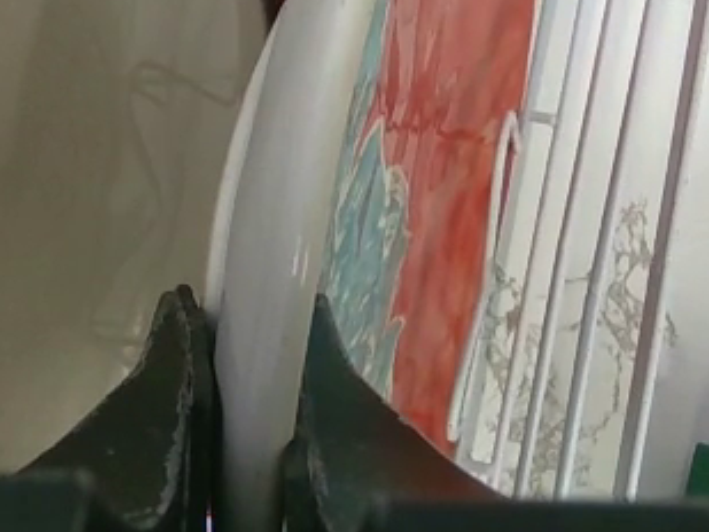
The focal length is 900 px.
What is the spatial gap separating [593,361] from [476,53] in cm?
11.9

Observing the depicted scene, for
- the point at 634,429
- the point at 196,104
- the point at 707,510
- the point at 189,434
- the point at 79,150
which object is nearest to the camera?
the point at 707,510

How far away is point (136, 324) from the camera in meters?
0.23

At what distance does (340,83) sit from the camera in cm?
10.7

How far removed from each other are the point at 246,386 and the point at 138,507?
38 millimetres

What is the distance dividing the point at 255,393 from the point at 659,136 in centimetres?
24.0

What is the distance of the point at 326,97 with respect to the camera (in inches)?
4.16

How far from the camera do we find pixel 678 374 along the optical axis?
0.30m

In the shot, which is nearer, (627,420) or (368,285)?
(368,285)

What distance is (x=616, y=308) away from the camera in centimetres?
30.6

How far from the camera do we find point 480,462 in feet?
1.00

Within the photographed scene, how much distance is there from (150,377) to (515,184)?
0.732ft

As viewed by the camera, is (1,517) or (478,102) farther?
(478,102)

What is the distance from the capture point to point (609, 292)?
0.31 meters

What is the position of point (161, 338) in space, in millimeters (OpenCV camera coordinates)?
(-26, 10, 121)

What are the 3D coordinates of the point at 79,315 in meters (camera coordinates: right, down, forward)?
(-0.063, 0.011, 0.203)

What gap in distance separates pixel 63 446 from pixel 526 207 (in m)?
0.24

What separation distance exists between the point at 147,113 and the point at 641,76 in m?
0.17

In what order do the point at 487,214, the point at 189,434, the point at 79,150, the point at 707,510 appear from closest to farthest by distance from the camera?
the point at 707,510
the point at 189,434
the point at 79,150
the point at 487,214

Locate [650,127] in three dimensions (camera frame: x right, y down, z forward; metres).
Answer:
(0.098, -0.047, 0.308)

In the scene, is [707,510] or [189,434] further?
[189,434]

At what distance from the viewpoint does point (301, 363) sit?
0.11 m

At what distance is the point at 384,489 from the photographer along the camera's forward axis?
0.07 metres
